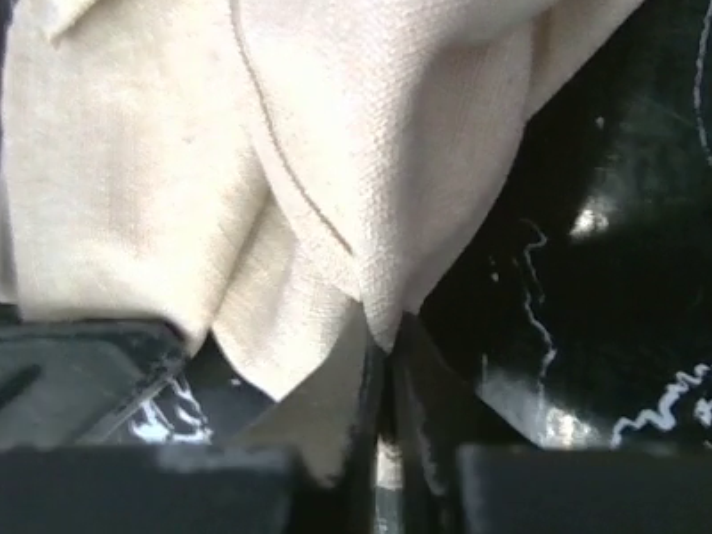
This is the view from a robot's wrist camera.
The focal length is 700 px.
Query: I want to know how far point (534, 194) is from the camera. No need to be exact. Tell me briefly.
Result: That's 13 cm.
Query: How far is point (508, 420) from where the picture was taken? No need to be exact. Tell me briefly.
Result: The camera is 9 cm from point (508, 420).
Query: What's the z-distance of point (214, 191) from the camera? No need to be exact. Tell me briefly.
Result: About 16 cm from the camera.
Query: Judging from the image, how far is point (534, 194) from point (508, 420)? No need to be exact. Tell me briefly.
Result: My estimate is 6 cm.
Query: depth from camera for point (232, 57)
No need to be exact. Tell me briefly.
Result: Somewhere near 16 cm.
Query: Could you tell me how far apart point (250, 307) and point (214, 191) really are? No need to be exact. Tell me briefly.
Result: Close to 3 cm.
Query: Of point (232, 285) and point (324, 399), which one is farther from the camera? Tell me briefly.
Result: Point (232, 285) sits farther back.
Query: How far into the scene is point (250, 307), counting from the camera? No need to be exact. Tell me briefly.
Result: Roughly 17 cm.
